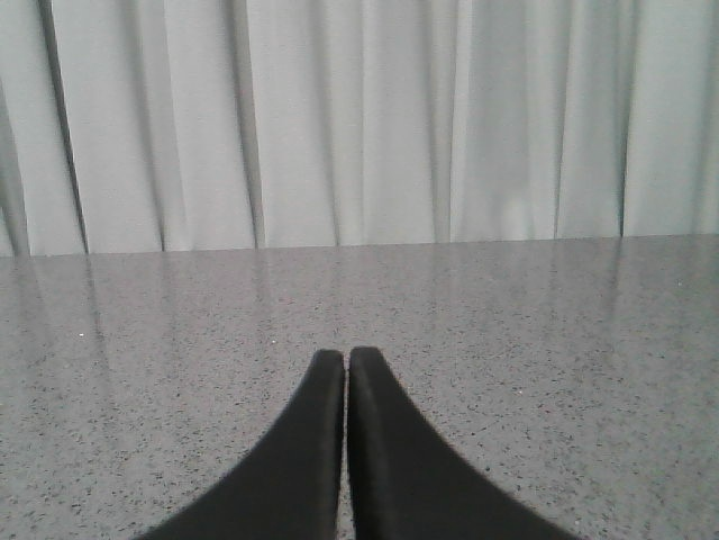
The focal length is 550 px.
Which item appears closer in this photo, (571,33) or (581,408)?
(581,408)

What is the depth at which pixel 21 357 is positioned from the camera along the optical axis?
0.493m

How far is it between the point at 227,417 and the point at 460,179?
48.8 cm

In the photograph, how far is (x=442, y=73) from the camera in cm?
74.6

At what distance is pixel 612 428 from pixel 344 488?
0.308 meters

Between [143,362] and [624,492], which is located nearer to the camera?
[624,492]

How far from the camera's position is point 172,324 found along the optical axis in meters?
0.552

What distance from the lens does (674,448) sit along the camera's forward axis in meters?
0.330

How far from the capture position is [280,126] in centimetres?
74.9

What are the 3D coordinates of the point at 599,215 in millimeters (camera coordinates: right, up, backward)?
(353, 38, -775)

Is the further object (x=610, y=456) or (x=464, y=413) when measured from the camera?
(x=464, y=413)

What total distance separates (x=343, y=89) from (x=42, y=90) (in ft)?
1.322

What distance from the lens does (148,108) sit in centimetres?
77.0

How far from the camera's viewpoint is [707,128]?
2.442ft

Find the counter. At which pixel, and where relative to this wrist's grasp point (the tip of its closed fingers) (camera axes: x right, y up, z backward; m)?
(539, 326), offset (0.176, -0.046, -0.383)

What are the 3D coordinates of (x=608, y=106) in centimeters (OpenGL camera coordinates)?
(34.8, 18.1, -74.0)

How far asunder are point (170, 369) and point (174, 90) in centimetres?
41.8

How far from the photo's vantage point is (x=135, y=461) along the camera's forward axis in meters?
0.344
